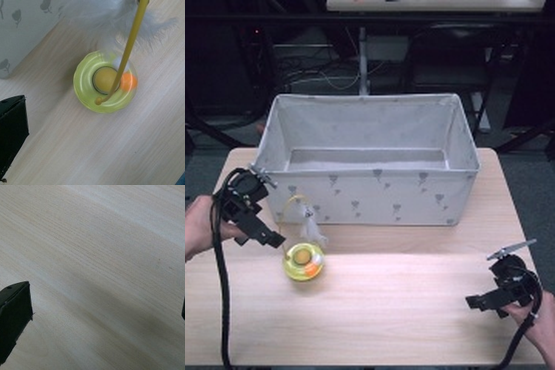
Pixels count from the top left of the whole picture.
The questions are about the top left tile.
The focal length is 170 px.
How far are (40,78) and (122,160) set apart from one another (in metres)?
0.189

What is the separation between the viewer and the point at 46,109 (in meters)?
0.270

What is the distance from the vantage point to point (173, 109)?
0.282 m

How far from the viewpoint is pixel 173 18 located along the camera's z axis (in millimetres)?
290

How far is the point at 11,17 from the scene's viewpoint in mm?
170

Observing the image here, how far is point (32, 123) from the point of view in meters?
0.267

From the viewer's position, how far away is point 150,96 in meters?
0.281

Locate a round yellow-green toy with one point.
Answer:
(105, 82)

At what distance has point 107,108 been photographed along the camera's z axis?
0.752 ft

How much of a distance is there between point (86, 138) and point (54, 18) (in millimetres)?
192

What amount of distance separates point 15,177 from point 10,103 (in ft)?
0.773

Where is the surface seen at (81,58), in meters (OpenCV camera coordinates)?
(-0.018, -0.057, 0.277)

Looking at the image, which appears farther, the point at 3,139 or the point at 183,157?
the point at 183,157

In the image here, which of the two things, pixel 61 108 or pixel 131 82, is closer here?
pixel 131 82

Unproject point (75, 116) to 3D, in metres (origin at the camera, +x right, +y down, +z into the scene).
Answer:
(-0.028, 0.039, 0.272)

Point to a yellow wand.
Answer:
(130, 42)

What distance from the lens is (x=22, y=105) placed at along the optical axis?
0.283 ft

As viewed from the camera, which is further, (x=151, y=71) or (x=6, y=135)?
(x=151, y=71)

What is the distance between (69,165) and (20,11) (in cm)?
22.6
